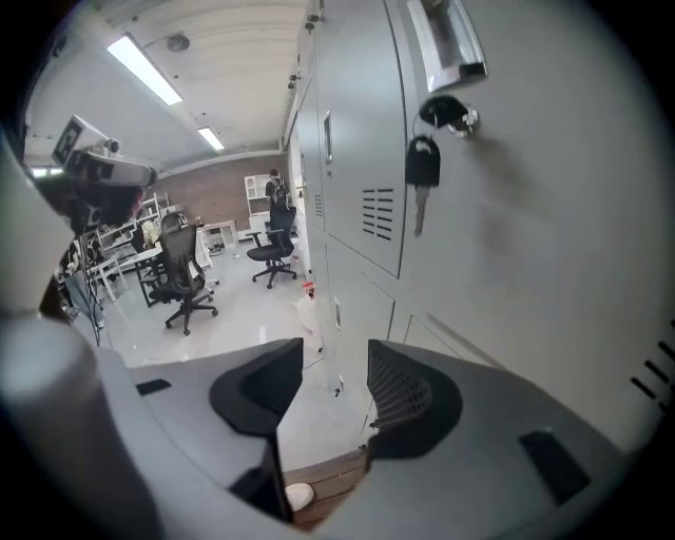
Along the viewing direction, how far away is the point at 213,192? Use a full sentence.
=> The z-distance from the camera to the point at 213,192 is 3.562 m.
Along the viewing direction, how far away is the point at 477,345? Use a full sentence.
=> The z-distance from the camera to the point at 477,345 is 0.087 m.
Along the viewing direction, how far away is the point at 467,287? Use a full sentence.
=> The z-distance from the camera to the point at 467,287 is 0.092 m.
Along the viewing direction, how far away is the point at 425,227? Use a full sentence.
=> The z-distance from the camera to the point at 425,227 is 0.117 m.
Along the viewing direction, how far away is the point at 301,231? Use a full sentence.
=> The z-distance from the camera to the point at 301,231 is 1.896 m.
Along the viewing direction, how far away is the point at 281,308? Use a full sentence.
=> The z-distance from the camera to the point at 281,308 is 1.644 m.
